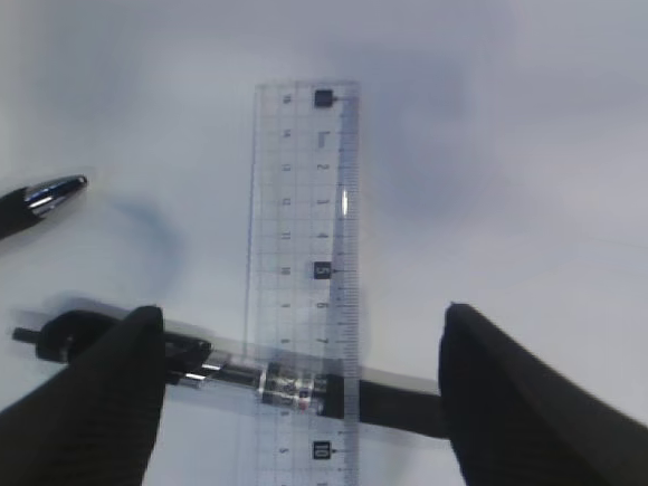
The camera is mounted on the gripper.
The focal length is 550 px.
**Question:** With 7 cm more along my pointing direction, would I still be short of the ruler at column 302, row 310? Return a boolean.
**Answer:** false

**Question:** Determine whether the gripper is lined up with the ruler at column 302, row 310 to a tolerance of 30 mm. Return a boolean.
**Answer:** true

